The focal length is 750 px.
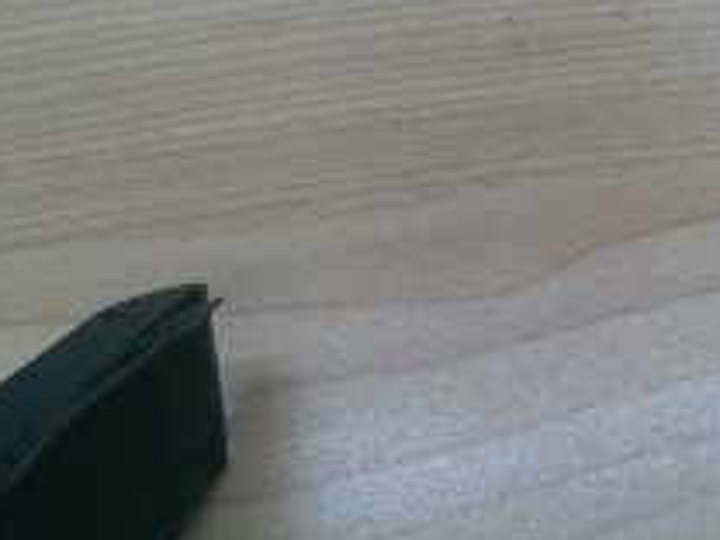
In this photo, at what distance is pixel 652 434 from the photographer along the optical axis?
92mm

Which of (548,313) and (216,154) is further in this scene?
(216,154)

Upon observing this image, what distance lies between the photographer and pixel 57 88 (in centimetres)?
13.6

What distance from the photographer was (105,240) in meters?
0.120

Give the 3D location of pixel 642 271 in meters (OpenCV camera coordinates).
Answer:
(0.040, 0.000, 0.103)

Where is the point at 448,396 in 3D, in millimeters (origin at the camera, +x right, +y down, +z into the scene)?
(12, 17, 100)

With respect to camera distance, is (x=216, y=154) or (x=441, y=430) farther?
(x=216, y=154)

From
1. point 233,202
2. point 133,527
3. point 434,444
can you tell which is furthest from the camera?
point 233,202

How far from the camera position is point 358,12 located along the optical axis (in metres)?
0.134

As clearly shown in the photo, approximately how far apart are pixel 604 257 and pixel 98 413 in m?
0.069

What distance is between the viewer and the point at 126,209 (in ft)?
0.402

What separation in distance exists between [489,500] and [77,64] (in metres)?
0.100

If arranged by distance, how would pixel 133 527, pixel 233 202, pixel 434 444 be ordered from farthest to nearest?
pixel 233 202 → pixel 434 444 → pixel 133 527

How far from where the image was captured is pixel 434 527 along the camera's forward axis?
0.093 m

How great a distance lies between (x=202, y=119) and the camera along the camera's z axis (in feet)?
0.421

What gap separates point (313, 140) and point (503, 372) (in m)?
0.049

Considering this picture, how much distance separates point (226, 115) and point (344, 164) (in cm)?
2.2

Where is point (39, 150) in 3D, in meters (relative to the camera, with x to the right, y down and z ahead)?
(-0.050, -0.019, 0.130)

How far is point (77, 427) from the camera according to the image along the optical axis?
2.63 inches

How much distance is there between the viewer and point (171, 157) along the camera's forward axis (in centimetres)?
12.6

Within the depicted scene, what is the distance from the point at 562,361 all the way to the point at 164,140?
0.072 meters

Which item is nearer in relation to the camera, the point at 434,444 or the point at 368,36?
the point at 434,444
